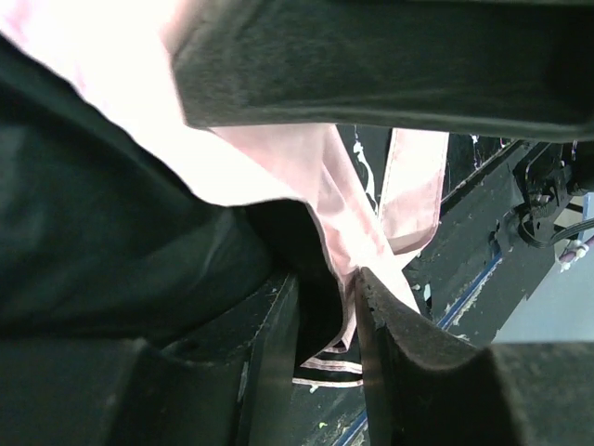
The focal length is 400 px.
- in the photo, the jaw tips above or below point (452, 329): Above
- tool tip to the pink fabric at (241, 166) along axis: 0.8 in
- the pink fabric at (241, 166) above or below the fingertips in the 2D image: Above
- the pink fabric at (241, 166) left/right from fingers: Left by 1.1 in
